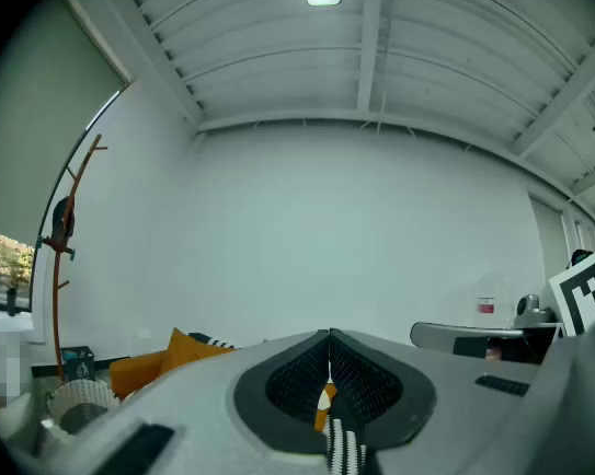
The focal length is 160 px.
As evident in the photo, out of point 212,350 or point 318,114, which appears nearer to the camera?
point 212,350

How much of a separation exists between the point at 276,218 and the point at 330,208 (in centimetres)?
42.2

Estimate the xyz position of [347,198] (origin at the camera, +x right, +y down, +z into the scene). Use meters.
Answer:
(0.391, -0.312, 1.251)

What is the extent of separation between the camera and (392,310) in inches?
36.31

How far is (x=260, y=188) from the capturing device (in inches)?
56.26

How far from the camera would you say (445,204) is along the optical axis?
1078 millimetres

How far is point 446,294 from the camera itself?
2.836ft

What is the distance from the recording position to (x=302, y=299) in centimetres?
105.5

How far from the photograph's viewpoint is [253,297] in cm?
112.0

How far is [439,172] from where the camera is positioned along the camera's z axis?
1.184 meters

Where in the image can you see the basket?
[78, 405]

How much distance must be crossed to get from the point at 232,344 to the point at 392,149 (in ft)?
7.054

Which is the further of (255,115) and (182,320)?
(255,115)

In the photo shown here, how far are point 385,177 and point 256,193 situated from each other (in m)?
1.107

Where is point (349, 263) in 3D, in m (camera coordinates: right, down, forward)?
(0.350, 0.176, 1.083)

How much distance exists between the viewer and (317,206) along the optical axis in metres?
1.273

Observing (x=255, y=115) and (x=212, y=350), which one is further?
(x=255, y=115)

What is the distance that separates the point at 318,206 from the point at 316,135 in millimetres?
856
